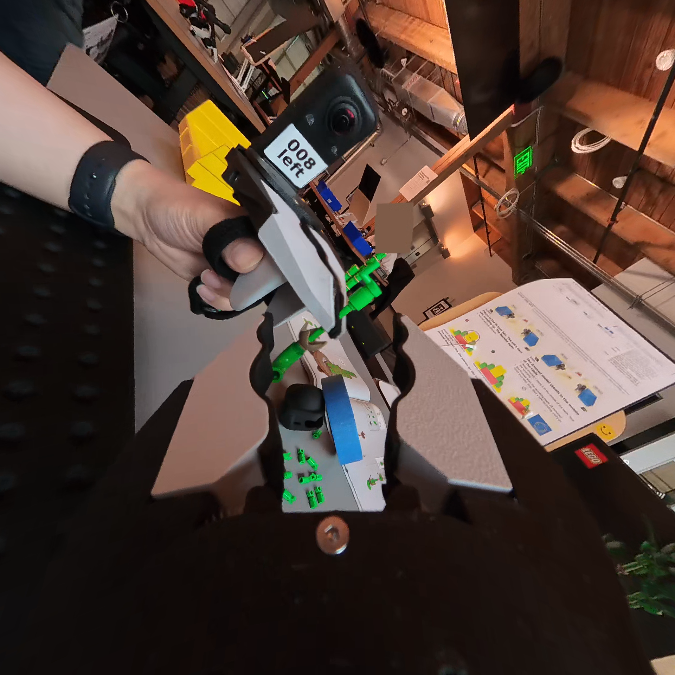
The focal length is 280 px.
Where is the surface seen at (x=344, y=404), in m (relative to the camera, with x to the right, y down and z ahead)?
(0.007, 0.069, 0.290)

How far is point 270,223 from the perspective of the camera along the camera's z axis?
0.138 metres

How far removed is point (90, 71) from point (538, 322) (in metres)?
0.891

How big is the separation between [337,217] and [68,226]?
110.90 inches

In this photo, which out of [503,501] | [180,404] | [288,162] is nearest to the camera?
[503,501]

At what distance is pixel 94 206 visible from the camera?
0.193 m

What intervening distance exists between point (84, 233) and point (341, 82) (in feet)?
0.698

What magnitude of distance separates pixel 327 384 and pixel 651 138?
3892mm

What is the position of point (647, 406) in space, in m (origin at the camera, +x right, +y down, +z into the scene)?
(3.622, 0.808, 3.313)

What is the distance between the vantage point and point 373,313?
3.550 m

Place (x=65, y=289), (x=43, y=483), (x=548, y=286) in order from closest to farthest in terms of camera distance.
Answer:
(x=43, y=483)
(x=65, y=289)
(x=548, y=286)

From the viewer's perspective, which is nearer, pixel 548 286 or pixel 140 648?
pixel 140 648

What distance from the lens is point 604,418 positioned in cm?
47.2

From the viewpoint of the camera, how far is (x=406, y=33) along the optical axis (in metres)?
4.532

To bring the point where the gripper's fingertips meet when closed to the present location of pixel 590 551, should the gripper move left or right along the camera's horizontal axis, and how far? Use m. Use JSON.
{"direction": "right", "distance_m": 0.047}

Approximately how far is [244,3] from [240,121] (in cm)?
581.9

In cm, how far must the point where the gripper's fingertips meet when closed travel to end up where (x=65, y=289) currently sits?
17.2

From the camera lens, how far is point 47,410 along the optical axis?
0.135 meters

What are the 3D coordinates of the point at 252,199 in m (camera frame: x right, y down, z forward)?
(-0.044, -0.071, 0.146)

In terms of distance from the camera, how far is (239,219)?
15.7 centimetres

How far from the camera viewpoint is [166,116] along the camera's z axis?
1.389 metres

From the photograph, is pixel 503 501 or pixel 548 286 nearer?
pixel 503 501

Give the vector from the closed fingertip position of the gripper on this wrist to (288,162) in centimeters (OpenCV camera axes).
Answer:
(-3.5, -11.8, 6.0)

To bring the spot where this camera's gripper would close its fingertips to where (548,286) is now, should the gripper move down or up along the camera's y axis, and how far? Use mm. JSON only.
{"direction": "up", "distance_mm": 100}

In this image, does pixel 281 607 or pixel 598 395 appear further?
pixel 598 395

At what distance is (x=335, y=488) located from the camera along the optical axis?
306mm

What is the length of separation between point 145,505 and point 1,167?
0.816 ft
